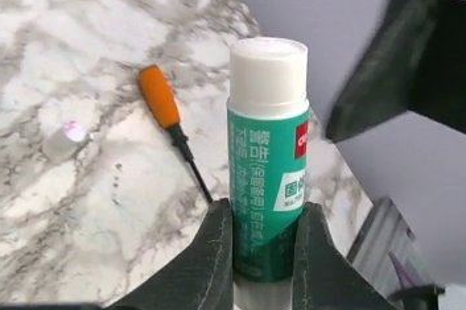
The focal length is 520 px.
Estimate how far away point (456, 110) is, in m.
0.21
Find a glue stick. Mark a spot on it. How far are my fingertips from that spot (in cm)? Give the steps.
Where the fingertips would meet: at (271, 215), depth ≈ 14.9 cm
Glue stick: at (268, 164), depth ≈ 12.1 cm
Forward = object depth - fingertip depth = 12.1 - 14.9 = -2.8 cm
Right of the fingertips ≈ 0.1 cm
Down from the fingertips ≈ -1.6 cm
Straight-line distance = √(forward² + right² + down²) = √((-2.8)² + 0.1² + (-1.6)²) = 3.2 cm
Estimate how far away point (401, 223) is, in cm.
87.4
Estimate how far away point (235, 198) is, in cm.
13.0
